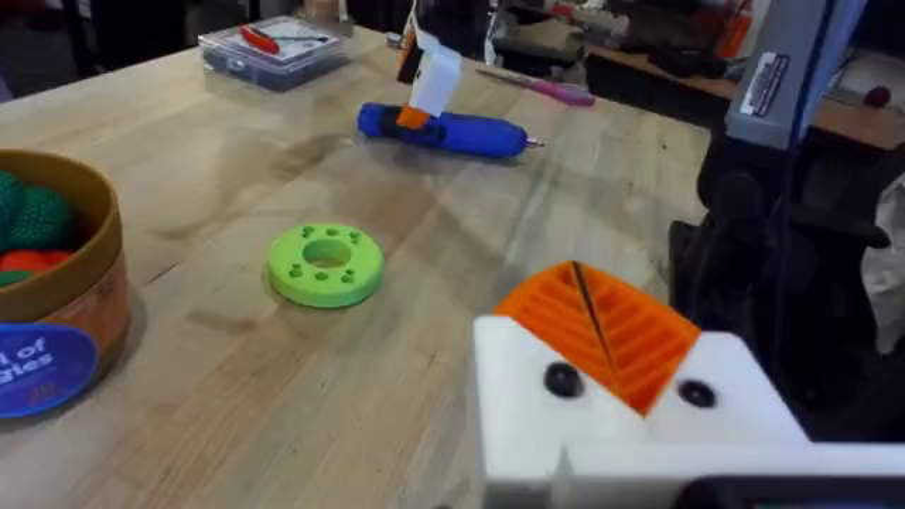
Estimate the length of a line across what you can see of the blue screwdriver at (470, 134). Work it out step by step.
Physical size ~ 24.1 cm
Opposite edges: (358, 118), (541, 145)
Size in the image = sqrt((541 - 358)**2 + (145 - 118)**2) = 185 px
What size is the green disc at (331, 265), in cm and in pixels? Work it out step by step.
Physical size ~ 8.5 cm
Opposite edges: (267, 265), (382, 265)
Size in the image = 382 - 267 = 115 px
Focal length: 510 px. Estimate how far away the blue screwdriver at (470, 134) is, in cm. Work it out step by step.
Depth = focal length * physical size / size in the image = 510 * 24.1 / 185 = 66.4 cm
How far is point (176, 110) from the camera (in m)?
0.59
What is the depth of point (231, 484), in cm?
27.1
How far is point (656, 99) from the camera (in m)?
1.81
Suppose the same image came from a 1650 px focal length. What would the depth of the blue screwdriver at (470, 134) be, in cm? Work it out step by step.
Depth = focal length * physical size / size in the image = 1650 * 24.1 / 185 = 214.9 cm
